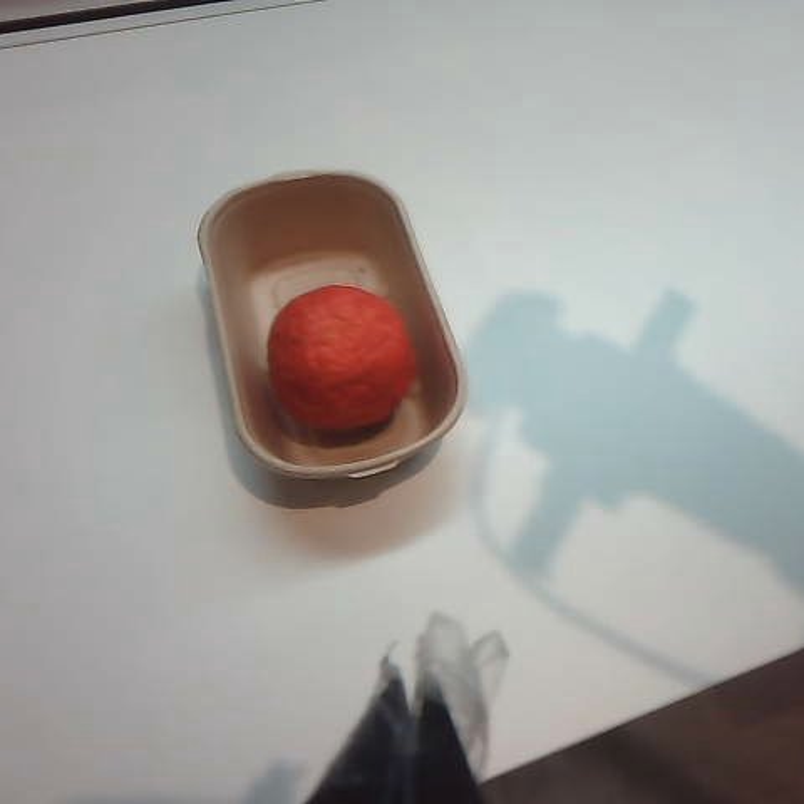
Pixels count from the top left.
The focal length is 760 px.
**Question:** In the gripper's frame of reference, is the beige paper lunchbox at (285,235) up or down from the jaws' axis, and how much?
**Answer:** It's 5.4 cm down.

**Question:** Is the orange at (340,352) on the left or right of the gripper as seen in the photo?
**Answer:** Should be left.

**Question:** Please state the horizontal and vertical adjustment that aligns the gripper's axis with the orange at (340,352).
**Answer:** The gripper should go 6.2 cm left and 7.5 cm down.

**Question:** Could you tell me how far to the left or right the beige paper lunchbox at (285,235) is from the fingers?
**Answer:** That's 11.3 cm left.

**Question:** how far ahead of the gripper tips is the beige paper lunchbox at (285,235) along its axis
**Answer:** 38.4 cm ahead.

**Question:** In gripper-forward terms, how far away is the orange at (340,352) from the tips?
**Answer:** That'd be 26.5 cm.

